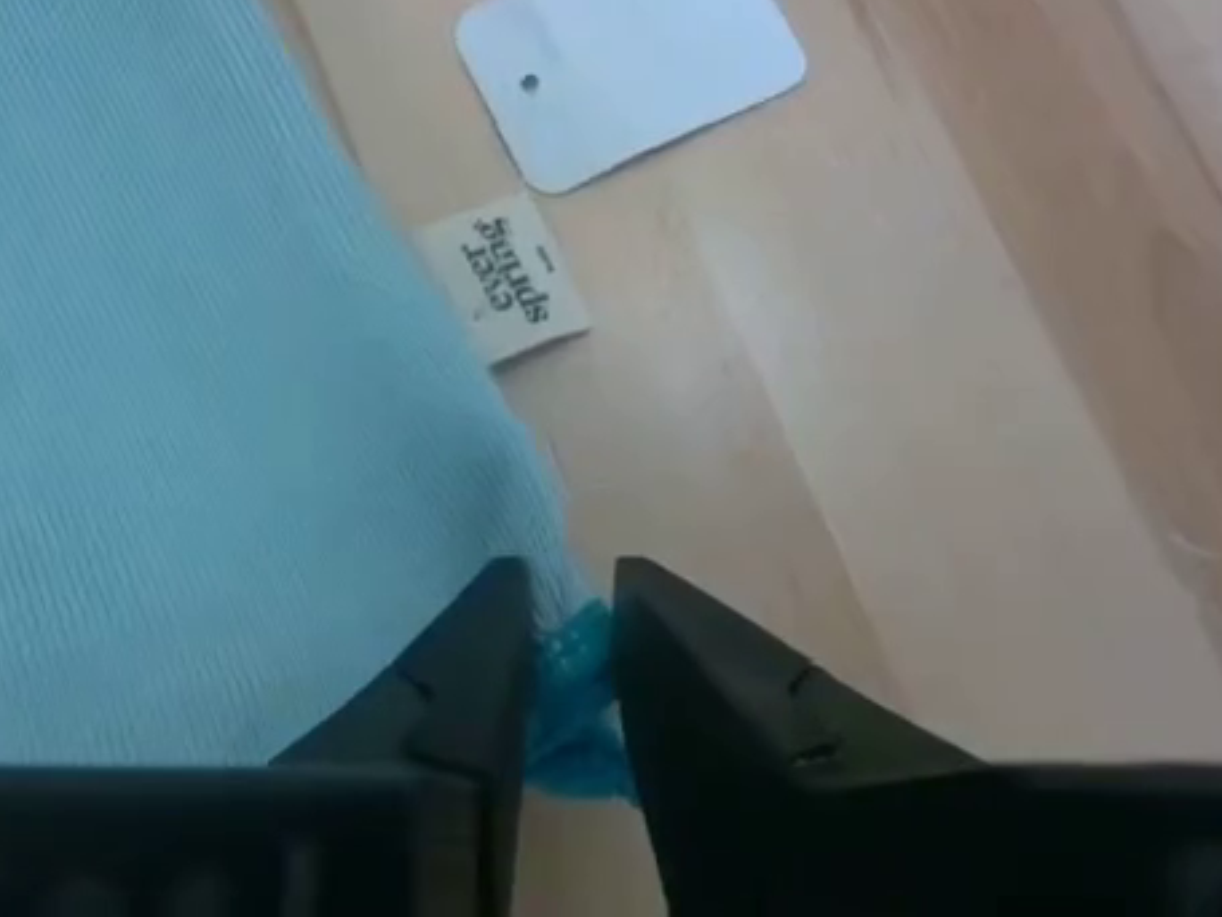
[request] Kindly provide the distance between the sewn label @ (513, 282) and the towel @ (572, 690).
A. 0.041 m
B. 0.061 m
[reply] B
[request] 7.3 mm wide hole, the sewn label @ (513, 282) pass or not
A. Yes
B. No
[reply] B
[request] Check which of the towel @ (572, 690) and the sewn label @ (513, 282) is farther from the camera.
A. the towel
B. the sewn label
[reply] B
